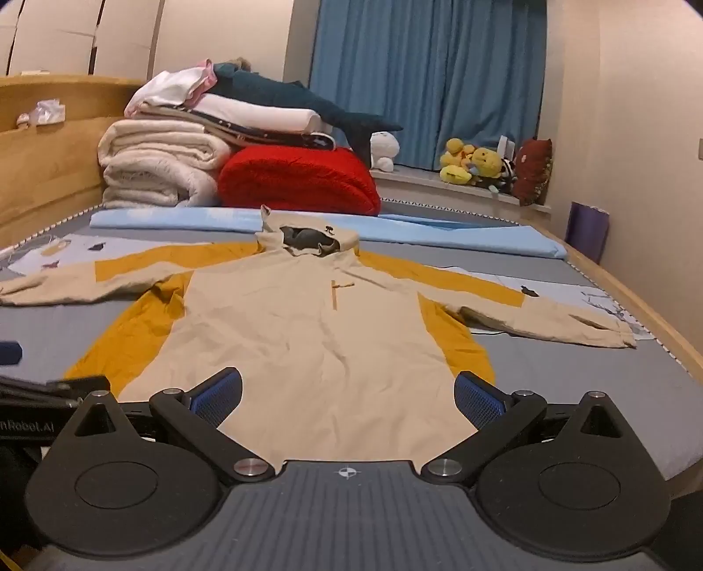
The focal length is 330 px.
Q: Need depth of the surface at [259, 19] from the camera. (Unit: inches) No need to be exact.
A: 50 in.
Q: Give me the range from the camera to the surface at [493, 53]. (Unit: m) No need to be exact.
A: Around 1.85 m.
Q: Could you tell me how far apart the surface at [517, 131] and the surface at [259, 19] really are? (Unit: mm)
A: My estimate is 1917 mm.
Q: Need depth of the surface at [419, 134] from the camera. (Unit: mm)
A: Around 2082 mm.
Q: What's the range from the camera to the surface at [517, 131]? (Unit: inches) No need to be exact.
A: 79 in.
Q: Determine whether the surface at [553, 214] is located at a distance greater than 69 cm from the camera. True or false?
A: True.
